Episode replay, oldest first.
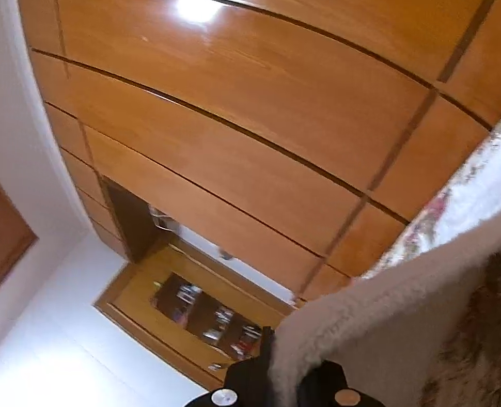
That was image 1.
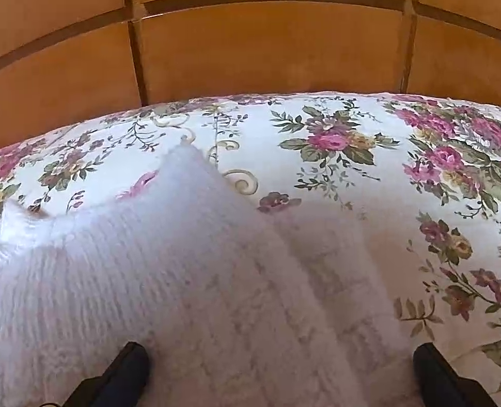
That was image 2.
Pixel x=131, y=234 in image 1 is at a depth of 2.4 m.
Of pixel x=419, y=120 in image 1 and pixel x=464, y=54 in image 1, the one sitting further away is pixel x=419, y=120 in image 1.
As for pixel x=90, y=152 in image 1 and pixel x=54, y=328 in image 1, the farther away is pixel x=54, y=328 in image 1.
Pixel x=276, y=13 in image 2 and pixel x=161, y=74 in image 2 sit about 0.2 m from each other.
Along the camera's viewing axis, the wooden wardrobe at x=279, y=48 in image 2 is 0.4 m out.
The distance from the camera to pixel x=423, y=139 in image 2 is 0.3 m.
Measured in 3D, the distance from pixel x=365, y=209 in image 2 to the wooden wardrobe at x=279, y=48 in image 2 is 0.3 m.
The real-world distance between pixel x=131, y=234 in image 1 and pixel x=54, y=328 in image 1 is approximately 1.2 m.
